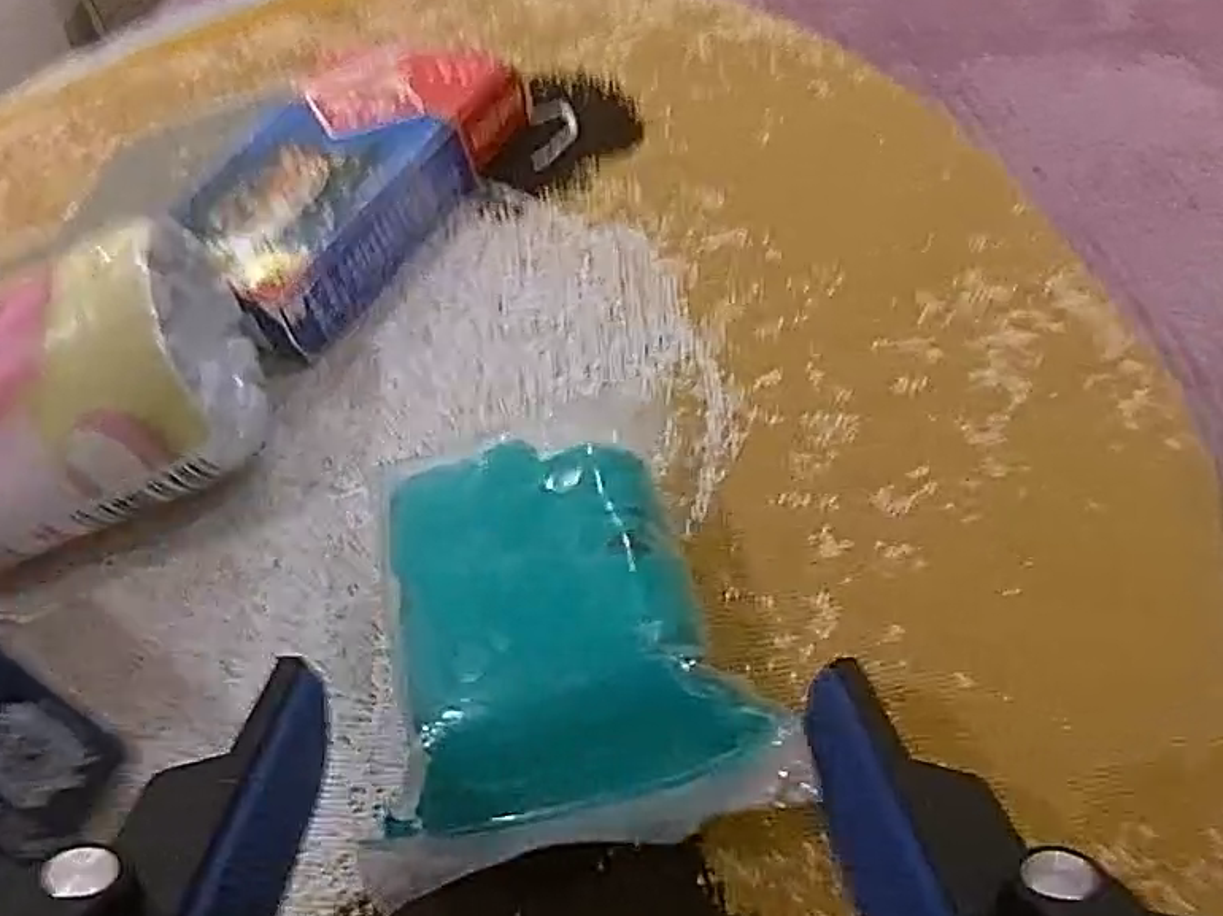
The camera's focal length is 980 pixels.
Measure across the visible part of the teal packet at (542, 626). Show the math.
Real size ≈ 5.6 cm
Opposite edges: (501, 438), (590, 841)
Size in the image = √((590 - 501)² + (841 - 438)²) = 413 px
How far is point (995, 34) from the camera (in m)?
0.576
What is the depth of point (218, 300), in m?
0.177
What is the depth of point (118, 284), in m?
0.145
